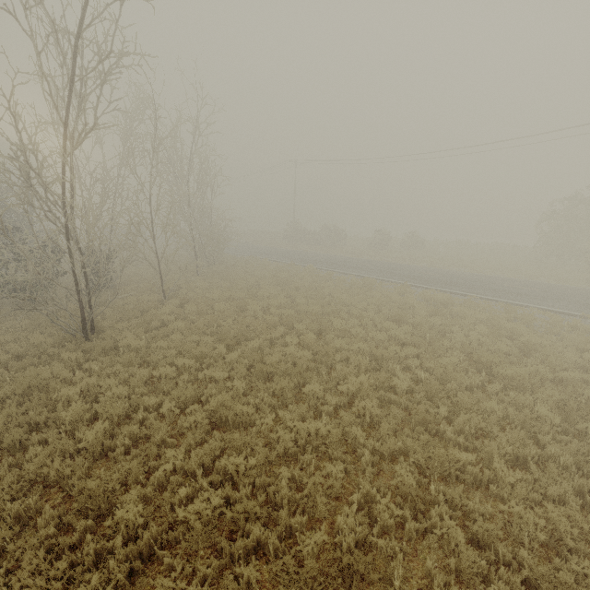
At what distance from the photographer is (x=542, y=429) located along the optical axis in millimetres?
6434

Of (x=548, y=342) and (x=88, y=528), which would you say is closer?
(x=88, y=528)

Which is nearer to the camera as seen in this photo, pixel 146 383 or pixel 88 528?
pixel 88 528

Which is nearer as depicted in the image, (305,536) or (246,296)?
(305,536)

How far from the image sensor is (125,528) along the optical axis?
4438 mm

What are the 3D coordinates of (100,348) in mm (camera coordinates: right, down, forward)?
(-6547, 1780, 9906)

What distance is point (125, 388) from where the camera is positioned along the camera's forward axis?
25.1 feet

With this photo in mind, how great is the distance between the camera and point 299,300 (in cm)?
1532

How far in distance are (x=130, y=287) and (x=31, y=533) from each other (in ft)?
48.4

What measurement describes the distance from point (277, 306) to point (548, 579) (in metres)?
12.2

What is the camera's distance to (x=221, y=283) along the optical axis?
19.0 m

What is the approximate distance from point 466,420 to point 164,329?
33.8 ft

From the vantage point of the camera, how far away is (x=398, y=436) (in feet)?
21.9

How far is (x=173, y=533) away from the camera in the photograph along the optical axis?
4469 mm

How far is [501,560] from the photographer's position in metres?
4.16

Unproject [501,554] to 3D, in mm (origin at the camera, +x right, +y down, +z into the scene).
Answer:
(2895, 3646, 4145)

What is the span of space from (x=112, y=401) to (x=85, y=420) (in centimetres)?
85

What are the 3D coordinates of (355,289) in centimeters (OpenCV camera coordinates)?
(348, -29, 1698)

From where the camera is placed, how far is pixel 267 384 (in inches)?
322

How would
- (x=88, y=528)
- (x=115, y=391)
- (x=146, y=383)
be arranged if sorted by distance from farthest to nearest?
1. (x=146, y=383)
2. (x=115, y=391)
3. (x=88, y=528)

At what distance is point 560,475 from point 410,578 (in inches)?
138

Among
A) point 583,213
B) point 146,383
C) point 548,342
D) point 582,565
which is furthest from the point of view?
point 583,213
